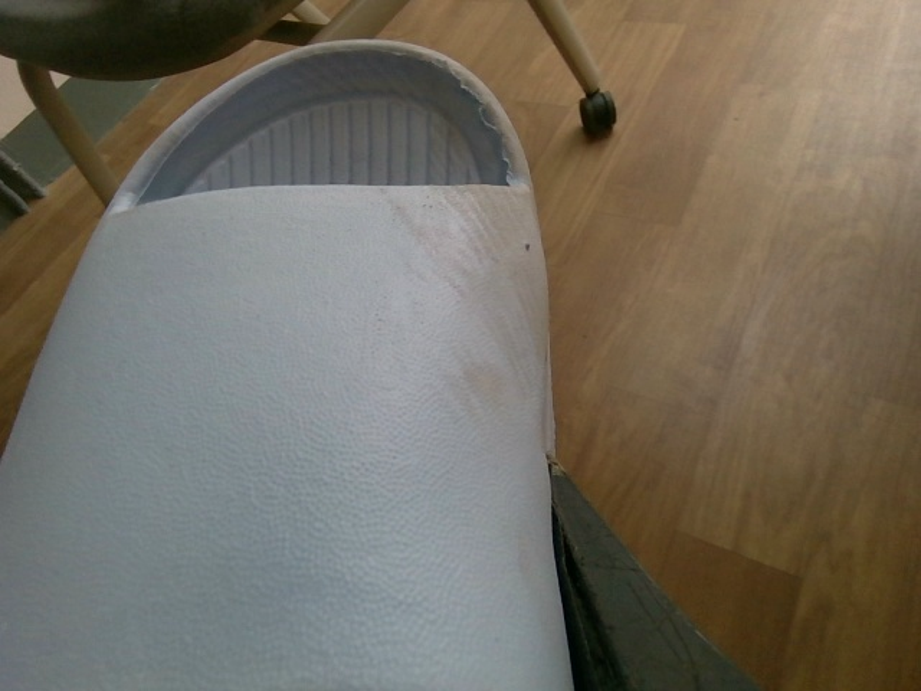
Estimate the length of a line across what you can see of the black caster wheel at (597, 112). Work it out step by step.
True size ~ 5.3 cm
Opposite edges: (594, 94), (602, 135)
Size in the image = sqrt((602 - 594)**2 + (135 - 94)**2) = 42 px
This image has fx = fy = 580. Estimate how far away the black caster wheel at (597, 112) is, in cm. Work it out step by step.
Distance = focal length * true size / size in the image = 580 * 5.3 / 42 = 73.2 cm
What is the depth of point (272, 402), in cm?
6.3
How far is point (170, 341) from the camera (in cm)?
6.7
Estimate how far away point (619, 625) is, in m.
0.063
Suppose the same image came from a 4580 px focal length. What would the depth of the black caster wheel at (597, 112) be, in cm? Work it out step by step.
Distance = focal length * true size / size in the image = 4580 * 5.3 / 42 = 578.0 cm
